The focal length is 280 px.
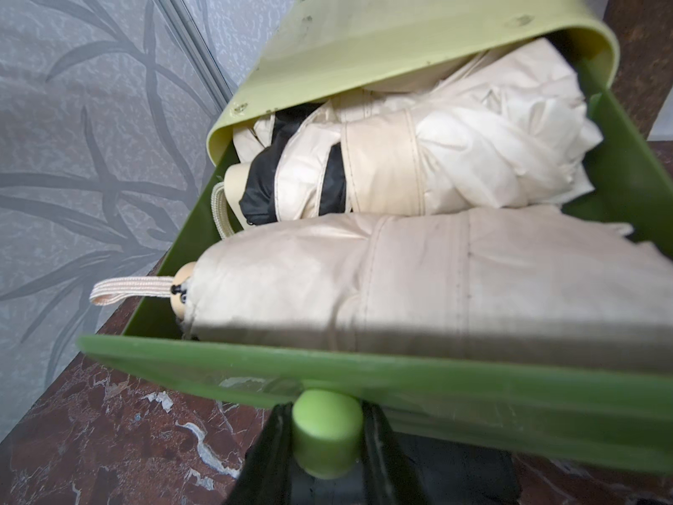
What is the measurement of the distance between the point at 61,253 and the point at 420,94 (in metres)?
0.586

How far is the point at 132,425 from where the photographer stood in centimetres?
32.2

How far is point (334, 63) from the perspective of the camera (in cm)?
15.1

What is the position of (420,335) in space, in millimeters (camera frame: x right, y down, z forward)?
(23, 21, 78)

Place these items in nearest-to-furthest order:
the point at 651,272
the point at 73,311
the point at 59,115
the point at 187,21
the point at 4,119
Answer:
1. the point at 651,272
2. the point at 4,119
3. the point at 59,115
4. the point at 73,311
5. the point at 187,21

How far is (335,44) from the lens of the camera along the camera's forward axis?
168 millimetres

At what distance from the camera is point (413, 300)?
8.1 centimetres

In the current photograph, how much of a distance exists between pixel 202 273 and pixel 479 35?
0.469 ft

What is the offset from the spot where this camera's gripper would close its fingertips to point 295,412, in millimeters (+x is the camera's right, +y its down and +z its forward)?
(-9, -8, -13)

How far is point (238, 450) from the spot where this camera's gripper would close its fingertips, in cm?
23.6

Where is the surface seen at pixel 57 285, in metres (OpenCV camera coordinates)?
(-0.461, 0.050, 0.446)

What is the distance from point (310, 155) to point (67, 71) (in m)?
0.539

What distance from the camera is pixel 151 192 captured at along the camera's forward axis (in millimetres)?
542

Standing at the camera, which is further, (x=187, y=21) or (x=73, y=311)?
(x=187, y=21)

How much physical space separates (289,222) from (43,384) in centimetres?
62.0

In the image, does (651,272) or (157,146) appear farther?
(157,146)

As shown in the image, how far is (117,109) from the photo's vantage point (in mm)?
479

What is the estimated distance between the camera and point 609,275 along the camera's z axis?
69 millimetres

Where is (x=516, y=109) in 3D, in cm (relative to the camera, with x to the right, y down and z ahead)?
(6.0, -4.5, 9.8)

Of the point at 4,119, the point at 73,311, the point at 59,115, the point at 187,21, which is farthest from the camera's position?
the point at 187,21

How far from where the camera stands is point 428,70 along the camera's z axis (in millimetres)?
123

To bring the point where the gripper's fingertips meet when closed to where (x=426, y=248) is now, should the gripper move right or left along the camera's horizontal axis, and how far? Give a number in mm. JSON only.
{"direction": "right", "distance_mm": 31}

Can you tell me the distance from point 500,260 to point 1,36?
629 mm

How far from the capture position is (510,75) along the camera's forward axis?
10.7 cm

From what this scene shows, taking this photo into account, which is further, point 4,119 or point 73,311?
point 73,311

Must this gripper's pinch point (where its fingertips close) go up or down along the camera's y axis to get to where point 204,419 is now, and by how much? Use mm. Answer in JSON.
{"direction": "down", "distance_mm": 117}

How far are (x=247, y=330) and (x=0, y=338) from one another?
57.3 centimetres
